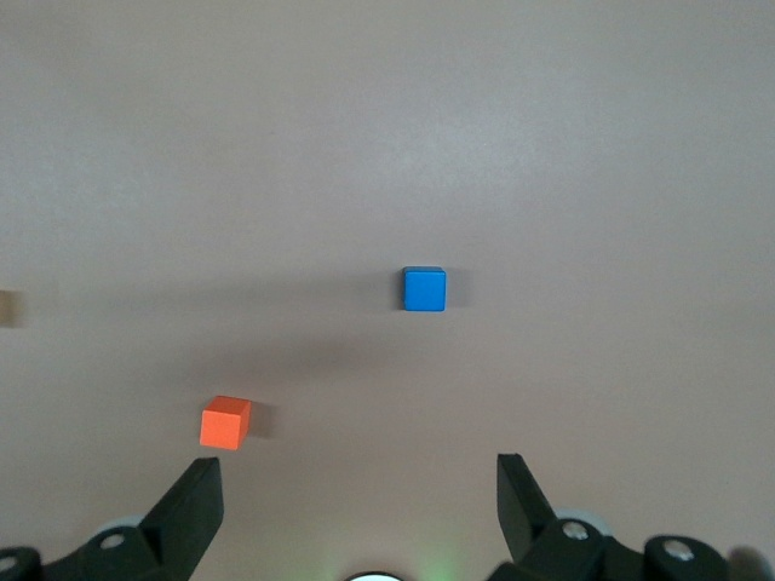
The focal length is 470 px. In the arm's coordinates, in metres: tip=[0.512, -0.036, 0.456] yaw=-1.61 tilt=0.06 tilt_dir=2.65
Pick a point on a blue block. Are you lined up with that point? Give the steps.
Blue block: at (424, 283)
Spot straight below the gripper: (387, 279)
Error right in the picture ≈ 0.045 m
Error up in the picture ≈ 0.001 m
Picture right, in the arm's axes = (cos(yaw), sin(yaw)) = (cos(-1.61), sin(-1.61)) = (-0.039, -0.999)
Picture up, in the arm's axes = (-sin(yaw), cos(yaw)) = (0.999, -0.039)
Move = error right · picture right + error up · picture up = 0.045 · (-0.039, -0.999) + 0.001 · (0.999, -0.039) = (-0.001, -0.045) m
Target = tip + move = (0.512, -0.036) + (-0.001, -0.045) = (0.511, -0.081) m
Length of the move = √((-0.001)² + (-0.045)²) = 0.045 m
Lined up (within 0.02 m)? 0.045 ≥ 0.02, so no
